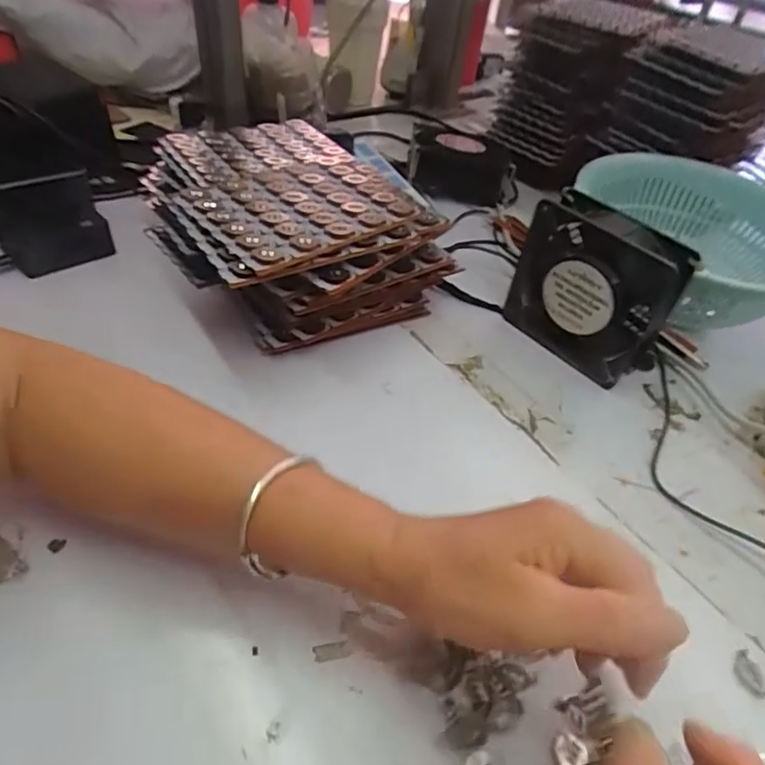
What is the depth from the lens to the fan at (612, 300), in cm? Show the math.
Edges: (522, 249), (664, 328)
Actual size parallel to the image plane: about 13.4 cm
Apparent size = sqrt((664 - 522)^2 + (328 - 249)^2) = 162 px
Focal length: about 550 px
Distance from the camera = focal length * actual size / apparent size = 550 * 13.4 / 162 = 45.5 cm
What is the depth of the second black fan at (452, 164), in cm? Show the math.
Edges: (408, 150), (508, 174)
Actual size parallel to the image plane: about 12.8 cm
Apparent size = sqrt((508 - 408)^2 + (174 - 150)^2) = 103 px
Distance from the camera = focal length * actual size / apparent size = 550 * 12.8 / 103 = 68.3 cm
